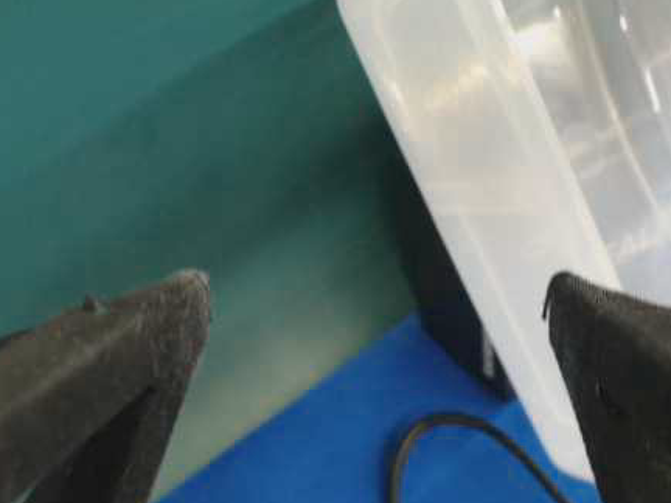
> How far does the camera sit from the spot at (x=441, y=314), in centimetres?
roughly 37cm
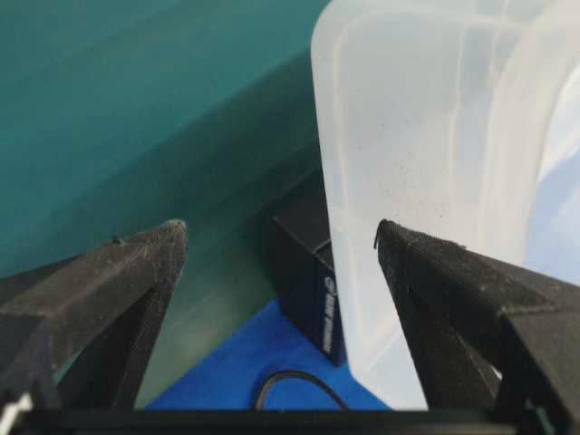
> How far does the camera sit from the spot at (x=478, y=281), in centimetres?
roughly 11cm
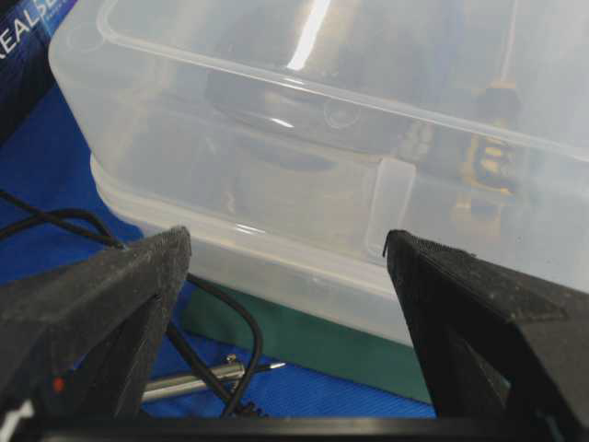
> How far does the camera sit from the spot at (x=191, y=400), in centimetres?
roughly 26cm
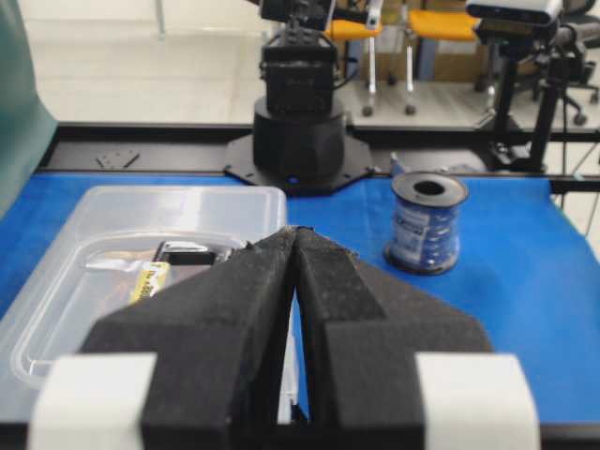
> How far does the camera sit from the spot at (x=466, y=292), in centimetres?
roughly 12cm
